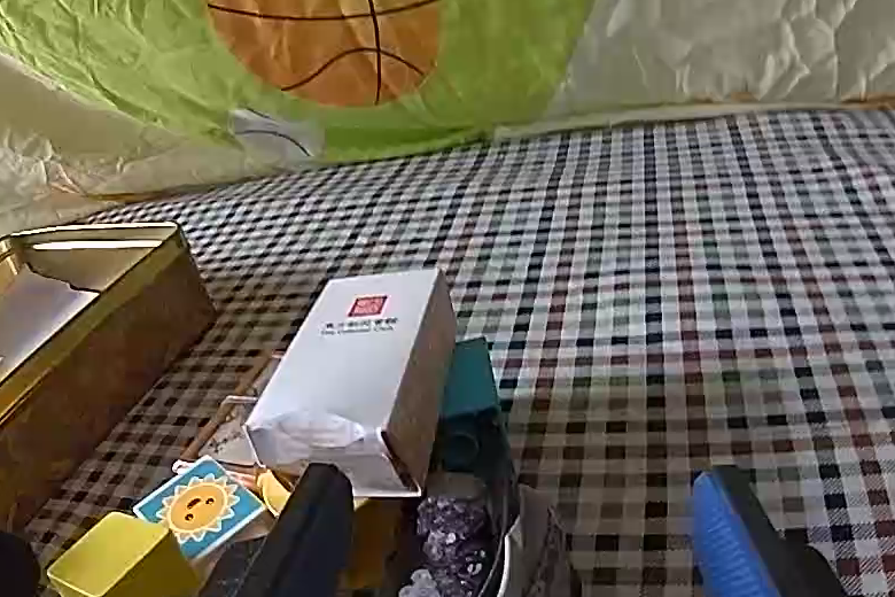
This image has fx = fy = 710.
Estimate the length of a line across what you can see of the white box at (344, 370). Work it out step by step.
True size ≈ 4.7 cm
Edges: (282, 358), (442, 391)
Size in pixels = sqrt((442 - 282)^2 + (391 - 358)^2) = 163 px
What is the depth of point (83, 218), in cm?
52.0
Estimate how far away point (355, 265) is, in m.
0.365
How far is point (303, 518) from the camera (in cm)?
9.8
